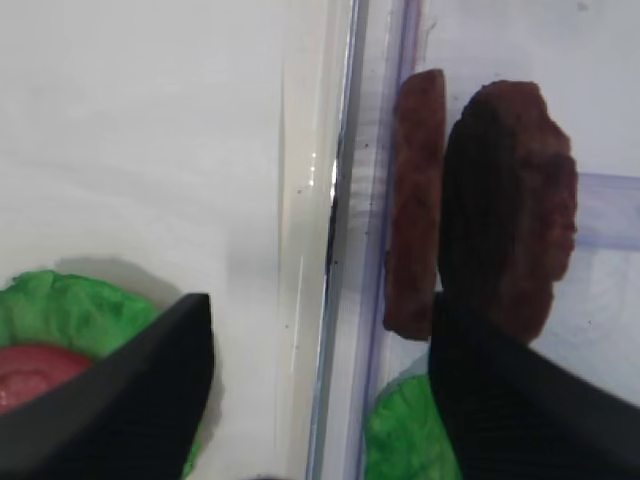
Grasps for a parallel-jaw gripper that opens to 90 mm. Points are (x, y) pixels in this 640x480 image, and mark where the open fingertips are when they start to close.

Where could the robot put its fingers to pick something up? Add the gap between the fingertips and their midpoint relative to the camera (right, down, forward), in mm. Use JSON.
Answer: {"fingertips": [[343, 194], [452, 204]], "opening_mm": 36, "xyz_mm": [25, -8, 162]}

